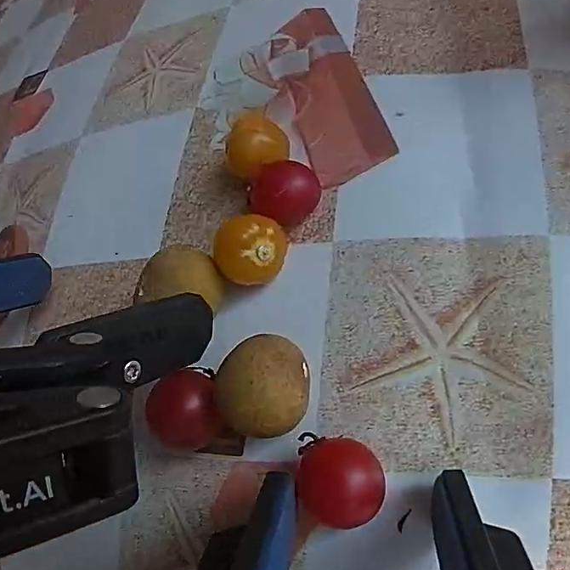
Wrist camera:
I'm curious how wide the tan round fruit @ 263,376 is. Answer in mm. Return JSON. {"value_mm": 24}
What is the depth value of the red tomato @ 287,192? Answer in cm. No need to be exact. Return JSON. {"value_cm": 14}
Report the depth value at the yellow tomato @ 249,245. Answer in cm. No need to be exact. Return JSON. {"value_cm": 14}
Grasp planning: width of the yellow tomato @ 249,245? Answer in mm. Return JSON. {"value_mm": 21}
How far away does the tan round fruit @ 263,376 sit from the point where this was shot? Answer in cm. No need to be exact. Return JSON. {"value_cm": 12}
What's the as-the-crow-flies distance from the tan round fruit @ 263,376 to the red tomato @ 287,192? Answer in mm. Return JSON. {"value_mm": 56}
